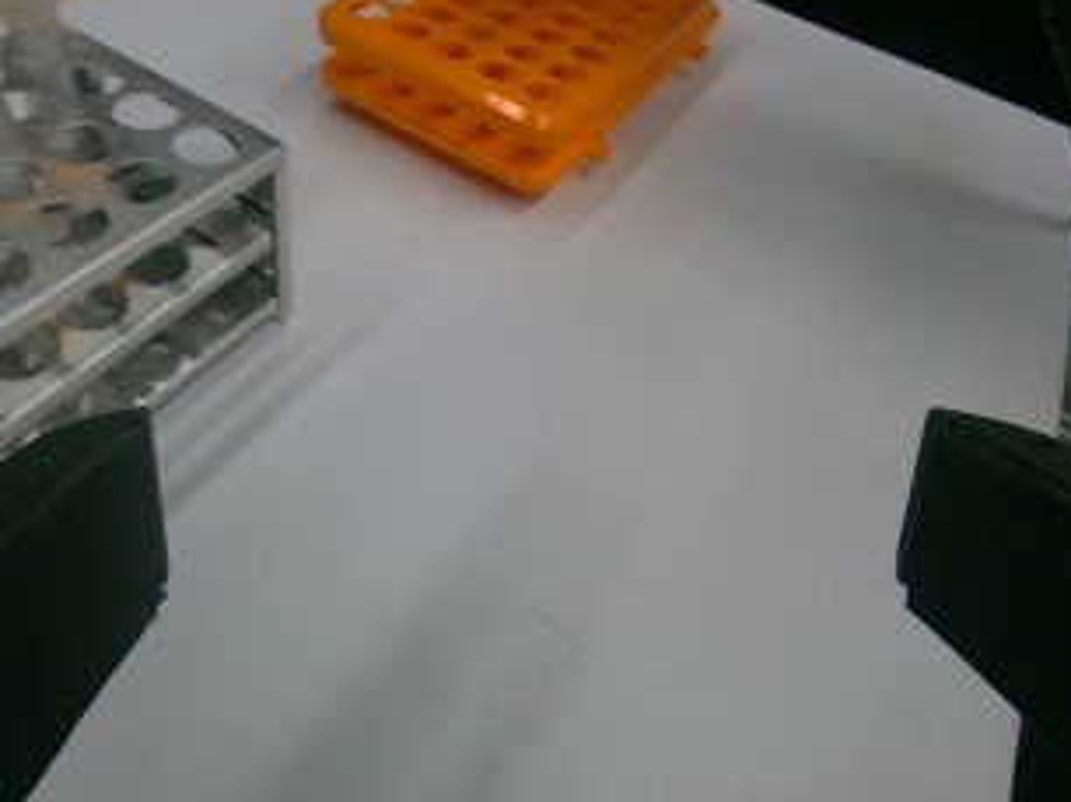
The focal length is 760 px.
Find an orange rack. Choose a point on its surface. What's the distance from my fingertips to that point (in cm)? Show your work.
Where the fingertips would meet: at (531, 425), depth ≈ 11.2 cm
Orange rack: at (502, 57), depth ≈ 32.5 cm
Forward = object depth − fingertip depth = 32.5 − 11.2 = 21.3 cm
Right of the fingertips ≈ 0.8 cm
Down from the fingertips ≈ -14.6 cm
Total distance = √(forward² + right² + down²) = √(21.3² + 0.8² + (-14.6)²) = 25.8 cm
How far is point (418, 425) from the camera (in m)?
0.26
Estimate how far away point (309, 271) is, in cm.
29.6
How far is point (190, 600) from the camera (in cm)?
21.0
